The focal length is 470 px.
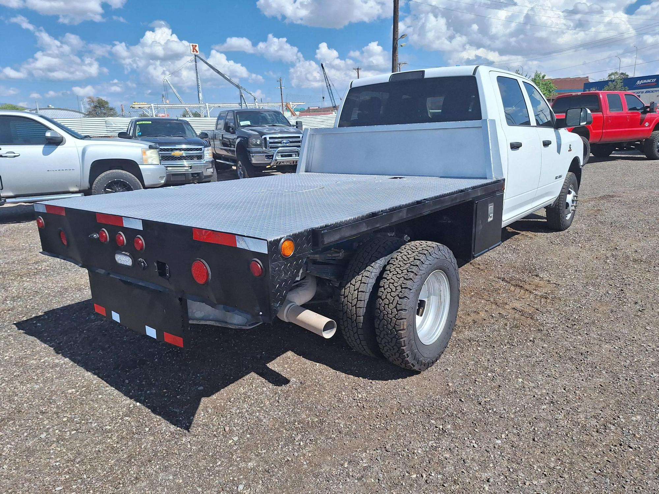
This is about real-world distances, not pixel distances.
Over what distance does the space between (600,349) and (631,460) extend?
123 cm

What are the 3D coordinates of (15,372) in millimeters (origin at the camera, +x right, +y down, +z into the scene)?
(-2192, 880, 3254)

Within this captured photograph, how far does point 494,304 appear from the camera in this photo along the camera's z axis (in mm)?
4270

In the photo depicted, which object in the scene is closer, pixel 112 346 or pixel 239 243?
pixel 239 243

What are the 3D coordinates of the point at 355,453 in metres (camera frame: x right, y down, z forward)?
(0.13, 1.08, 2.42)

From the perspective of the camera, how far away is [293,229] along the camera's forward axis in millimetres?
2139

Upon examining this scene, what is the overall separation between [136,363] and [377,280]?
6.14 ft

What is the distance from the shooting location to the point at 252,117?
1343 cm

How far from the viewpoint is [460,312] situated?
412 cm

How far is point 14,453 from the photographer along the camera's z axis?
245 cm

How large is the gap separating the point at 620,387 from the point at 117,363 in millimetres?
3394

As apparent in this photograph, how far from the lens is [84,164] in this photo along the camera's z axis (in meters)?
8.00

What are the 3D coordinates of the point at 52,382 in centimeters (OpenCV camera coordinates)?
(-186, 91, 313)

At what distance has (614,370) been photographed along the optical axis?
3.11m

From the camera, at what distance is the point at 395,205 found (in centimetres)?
274

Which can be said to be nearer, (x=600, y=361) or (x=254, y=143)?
(x=600, y=361)

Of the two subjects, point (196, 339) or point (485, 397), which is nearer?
point (485, 397)

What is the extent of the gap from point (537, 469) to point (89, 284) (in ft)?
15.4

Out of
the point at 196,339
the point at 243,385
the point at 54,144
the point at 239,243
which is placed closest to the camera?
the point at 239,243

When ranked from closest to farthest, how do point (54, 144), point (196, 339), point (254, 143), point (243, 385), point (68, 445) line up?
point (68, 445), point (243, 385), point (196, 339), point (54, 144), point (254, 143)

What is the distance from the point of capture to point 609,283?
468cm

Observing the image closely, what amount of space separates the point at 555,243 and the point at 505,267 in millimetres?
1327

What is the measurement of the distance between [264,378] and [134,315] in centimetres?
95
